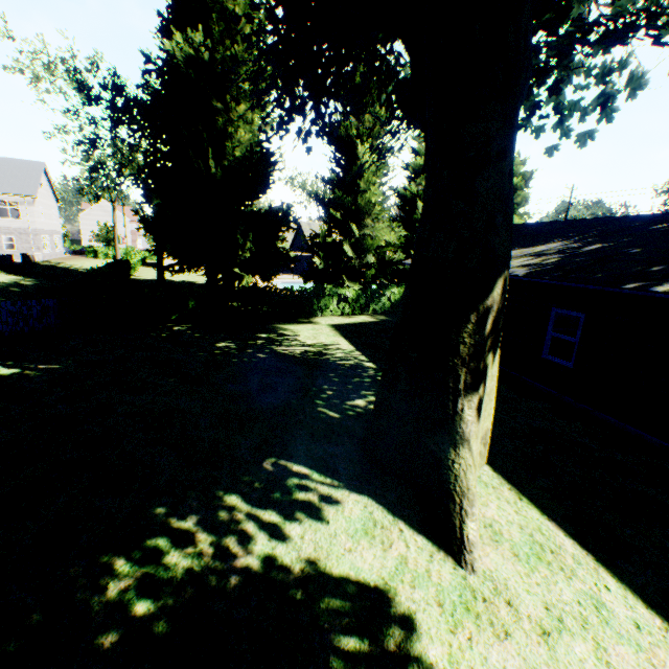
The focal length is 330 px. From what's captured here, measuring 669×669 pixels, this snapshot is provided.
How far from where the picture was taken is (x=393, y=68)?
1184 centimetres

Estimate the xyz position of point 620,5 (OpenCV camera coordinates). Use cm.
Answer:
(718, -826, 841)

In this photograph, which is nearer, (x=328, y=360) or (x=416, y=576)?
(x=416, y=576)

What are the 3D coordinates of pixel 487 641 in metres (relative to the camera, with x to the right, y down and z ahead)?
(1.67, 3.35, 3.66)

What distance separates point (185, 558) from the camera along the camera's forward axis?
442cm

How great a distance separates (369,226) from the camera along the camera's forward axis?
2212 centimetres

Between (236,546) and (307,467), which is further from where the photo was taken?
(307,467)

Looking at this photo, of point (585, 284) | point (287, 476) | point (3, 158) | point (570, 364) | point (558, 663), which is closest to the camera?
point (558, 663)

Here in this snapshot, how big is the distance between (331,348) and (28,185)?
44.9m

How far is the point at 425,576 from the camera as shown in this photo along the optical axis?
14.3ft

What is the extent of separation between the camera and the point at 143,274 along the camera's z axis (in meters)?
39.2

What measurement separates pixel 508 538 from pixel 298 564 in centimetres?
314

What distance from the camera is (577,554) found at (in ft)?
15.8

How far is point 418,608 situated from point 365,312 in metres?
18.3

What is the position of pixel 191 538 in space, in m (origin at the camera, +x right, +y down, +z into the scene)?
(-2.01, 2.88, 4.72)

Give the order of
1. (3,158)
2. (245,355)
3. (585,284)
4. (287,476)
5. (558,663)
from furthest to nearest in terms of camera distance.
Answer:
(3,158) > (245,355) > (585,284) > (287,476) > (558,663)

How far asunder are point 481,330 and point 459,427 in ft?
4.99

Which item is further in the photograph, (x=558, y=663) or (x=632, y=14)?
(x=632, y=14)

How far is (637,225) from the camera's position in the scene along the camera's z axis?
11.3 meters

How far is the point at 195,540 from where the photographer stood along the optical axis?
469 cm

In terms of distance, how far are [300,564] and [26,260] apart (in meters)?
44.3

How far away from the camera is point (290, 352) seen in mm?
13219

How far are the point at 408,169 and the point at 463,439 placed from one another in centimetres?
2282
